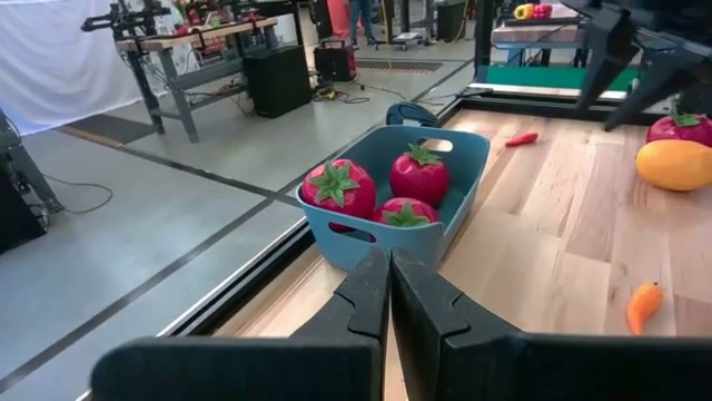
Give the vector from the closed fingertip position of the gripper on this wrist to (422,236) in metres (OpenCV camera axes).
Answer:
(0.039, 0.007, 0.169)

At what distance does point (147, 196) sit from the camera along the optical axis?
2542 mm

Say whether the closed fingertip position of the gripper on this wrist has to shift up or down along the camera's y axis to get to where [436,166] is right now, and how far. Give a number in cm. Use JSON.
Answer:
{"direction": "up", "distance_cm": 6.0}

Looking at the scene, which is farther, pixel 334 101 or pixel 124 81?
pixel 124 81

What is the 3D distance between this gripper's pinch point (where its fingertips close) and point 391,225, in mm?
174

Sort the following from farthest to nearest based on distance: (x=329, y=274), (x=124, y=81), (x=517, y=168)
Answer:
(x=124, y=81) > (x=517, y=168) > (x=329, y=274)

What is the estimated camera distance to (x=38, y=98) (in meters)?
3.88

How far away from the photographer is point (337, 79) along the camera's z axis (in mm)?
4707

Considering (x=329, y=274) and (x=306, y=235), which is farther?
(x=306, y=235)

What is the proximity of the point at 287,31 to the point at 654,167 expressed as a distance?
4.68m

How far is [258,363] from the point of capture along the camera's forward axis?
1.35 inches

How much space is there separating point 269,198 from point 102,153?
2162mm

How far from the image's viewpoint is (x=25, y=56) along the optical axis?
12.198 feet

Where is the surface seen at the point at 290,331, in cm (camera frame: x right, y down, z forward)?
(-5.6, 10.7, 30.2)

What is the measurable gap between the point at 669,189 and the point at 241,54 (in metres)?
4.10

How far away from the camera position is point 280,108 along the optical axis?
3816 millimetres

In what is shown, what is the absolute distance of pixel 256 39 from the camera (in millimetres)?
4028

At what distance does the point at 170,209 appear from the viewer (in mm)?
2337

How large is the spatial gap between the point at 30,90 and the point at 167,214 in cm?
302.8

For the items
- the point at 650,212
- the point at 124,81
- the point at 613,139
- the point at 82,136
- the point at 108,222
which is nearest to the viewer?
the point at 650,212

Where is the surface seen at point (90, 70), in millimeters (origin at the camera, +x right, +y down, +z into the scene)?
(-3120, -1545, 4156)

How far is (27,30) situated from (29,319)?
364.6 cm

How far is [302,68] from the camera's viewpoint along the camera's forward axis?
389.6 cm

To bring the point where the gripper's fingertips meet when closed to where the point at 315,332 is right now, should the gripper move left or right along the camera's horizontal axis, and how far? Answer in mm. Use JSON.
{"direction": "left", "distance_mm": 17}

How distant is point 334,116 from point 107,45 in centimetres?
295.4

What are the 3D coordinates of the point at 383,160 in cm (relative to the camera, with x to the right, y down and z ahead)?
(3.2, -5.4, 45.9)
